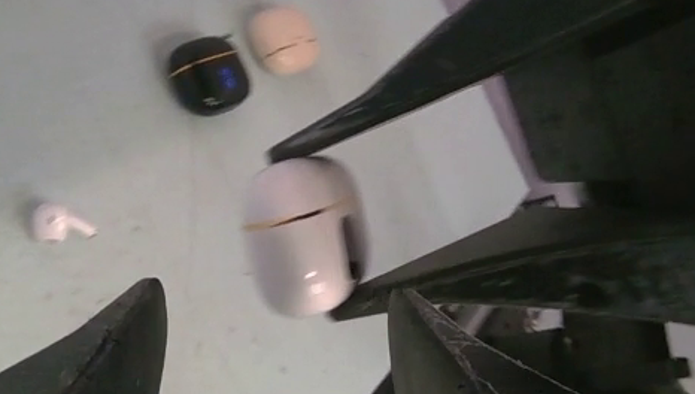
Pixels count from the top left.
The depth of the black case located at (208, 75) is 36.1cm.
The camera sees the spot at pixel (245, 103) at a depth of 41.1cm.
Between the beige case located at (284, 38) and the spot at pixel (130, 26), the one that comes first in depth is the spot at pixel (130, 26).
The estimated depth of the spot at pixel (75, 249) from the camera is 28.4cm.
